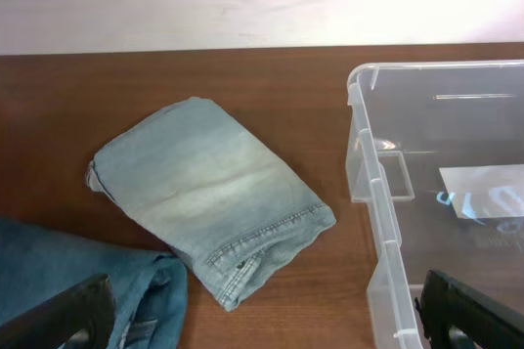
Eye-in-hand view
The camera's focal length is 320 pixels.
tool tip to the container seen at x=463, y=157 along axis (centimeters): 31
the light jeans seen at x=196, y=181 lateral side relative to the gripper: left
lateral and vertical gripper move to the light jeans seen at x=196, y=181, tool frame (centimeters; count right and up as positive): (-8, -9)
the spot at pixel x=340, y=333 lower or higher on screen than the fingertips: lower
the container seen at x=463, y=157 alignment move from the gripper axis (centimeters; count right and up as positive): (25, -9)
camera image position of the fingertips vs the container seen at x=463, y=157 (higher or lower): lower
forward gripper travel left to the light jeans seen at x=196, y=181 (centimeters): 25
